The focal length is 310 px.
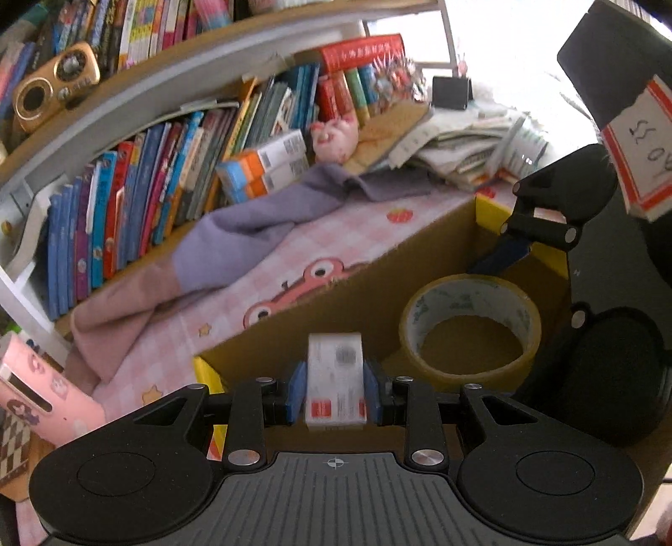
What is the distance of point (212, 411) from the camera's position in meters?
0.088

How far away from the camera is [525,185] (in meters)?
0.151

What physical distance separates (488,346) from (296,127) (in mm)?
493

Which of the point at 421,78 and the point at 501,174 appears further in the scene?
the point at 421,78

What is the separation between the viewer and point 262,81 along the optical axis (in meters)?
0.460

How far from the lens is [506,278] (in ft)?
0.738

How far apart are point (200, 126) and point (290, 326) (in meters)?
0.420

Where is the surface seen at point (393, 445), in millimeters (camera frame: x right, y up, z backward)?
(44, -119, -218)

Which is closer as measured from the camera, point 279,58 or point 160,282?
point 160,282

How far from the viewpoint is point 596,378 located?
76 mm

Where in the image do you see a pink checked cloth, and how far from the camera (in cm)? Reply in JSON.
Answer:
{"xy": [303, 248], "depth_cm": 43.3}

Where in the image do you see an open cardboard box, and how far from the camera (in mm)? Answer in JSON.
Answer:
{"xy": [378, 289], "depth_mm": 219}

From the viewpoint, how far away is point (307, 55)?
49.5cm

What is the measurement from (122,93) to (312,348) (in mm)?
497

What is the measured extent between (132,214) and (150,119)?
24.0 centimetres

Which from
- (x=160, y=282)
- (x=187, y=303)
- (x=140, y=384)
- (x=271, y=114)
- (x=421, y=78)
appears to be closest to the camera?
(x=140, y=384)

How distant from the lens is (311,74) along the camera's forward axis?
0.475 metres

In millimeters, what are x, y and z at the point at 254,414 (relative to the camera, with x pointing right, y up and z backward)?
(-22, -33, -78)

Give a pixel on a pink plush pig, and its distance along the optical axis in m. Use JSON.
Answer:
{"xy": [336, 139], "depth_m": 0.463}

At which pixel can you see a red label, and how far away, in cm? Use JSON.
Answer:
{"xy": [321, 409], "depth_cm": 13.1}

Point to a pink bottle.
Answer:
(38,398)

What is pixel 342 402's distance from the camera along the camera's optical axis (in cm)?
13.2
